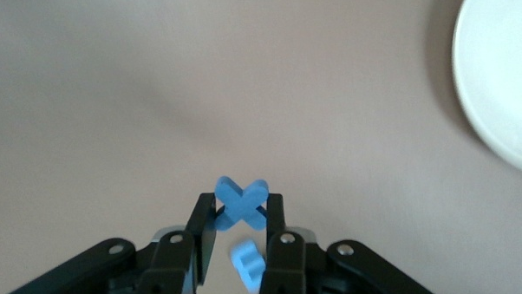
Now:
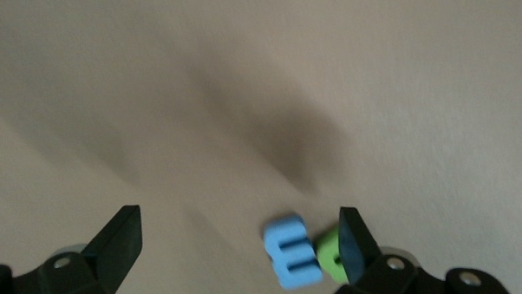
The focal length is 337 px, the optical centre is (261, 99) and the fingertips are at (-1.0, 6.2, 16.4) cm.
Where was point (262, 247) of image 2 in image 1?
[229, 263]
